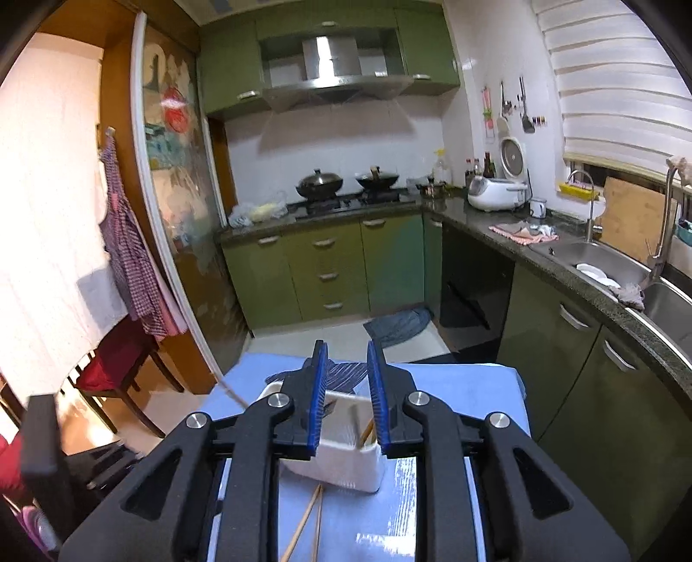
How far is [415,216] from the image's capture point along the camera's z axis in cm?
158.0

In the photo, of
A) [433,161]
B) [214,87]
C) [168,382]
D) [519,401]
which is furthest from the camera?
[433,161]

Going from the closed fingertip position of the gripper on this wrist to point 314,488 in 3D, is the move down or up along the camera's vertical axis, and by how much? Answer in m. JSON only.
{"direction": "down", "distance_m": 0.254}

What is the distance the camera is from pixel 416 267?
1.750 m

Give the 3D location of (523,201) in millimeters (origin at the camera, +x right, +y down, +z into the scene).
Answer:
(963, -448, 1138)

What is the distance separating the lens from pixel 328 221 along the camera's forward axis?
1.546 m

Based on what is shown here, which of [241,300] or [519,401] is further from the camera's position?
[241,300]

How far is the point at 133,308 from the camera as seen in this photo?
37.00 inches

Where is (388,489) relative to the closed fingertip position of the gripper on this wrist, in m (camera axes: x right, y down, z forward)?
(0.060, 0.245, 0.154)

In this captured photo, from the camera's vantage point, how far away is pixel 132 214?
2.843ft

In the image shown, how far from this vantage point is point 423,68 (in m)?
1.287

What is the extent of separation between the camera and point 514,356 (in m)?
0.822

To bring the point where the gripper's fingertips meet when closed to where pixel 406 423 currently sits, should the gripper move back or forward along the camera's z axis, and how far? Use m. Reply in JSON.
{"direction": "back", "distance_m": 0.060}

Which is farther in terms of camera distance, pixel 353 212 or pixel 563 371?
pixel 353 212

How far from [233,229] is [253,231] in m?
0.194

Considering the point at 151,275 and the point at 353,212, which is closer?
the point at 151,275

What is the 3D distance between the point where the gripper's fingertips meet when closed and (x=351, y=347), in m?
1.603

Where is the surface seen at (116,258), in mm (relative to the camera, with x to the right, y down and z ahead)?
(-1006, -117, 853)

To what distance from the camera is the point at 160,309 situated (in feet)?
3.400

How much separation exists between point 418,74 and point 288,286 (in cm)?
169.6

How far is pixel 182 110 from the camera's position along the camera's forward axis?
1071mm

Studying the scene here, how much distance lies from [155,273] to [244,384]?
0.832 meters

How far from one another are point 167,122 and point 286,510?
5.103 feet

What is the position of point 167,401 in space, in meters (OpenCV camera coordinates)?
(-1.143, 0.754, 1.321)

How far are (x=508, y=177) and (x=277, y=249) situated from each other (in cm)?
147.0

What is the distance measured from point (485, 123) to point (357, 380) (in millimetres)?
1810

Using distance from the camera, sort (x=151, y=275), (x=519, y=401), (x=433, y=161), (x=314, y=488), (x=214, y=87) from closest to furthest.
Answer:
(x=314, y=488) < (x=519, y=401) < (x=151, y=275) < (x=214, y=87) < (x=433, y=161)
